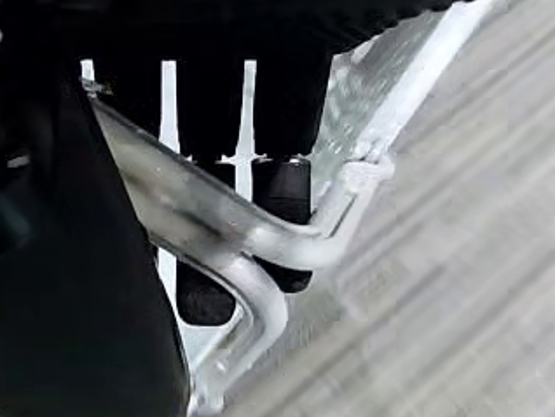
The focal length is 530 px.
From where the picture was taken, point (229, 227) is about 11.1 cm away.
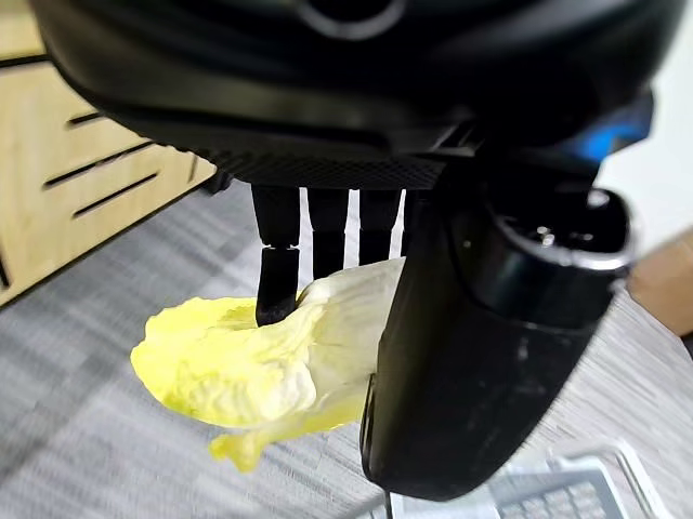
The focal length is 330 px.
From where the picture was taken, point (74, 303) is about 65.3 cm away.
